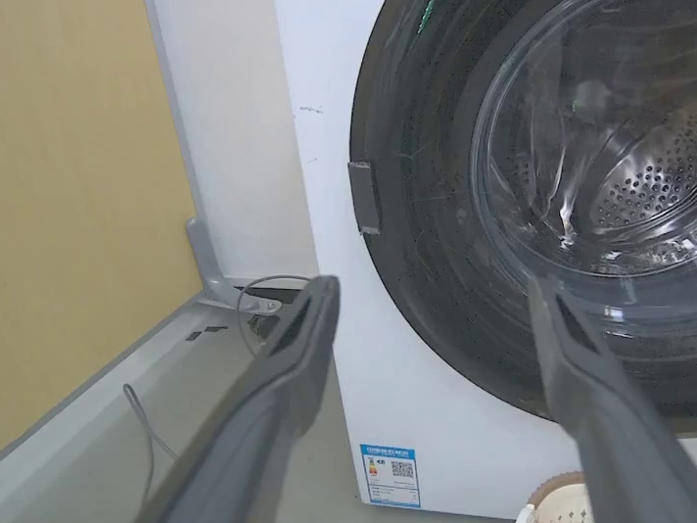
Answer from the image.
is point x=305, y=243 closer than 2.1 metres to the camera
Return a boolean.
true
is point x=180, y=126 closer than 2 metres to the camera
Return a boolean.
true
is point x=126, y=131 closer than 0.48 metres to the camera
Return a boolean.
false
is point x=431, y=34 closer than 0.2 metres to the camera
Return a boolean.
false
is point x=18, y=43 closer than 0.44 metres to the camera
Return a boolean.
false
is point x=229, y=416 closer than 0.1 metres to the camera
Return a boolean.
true
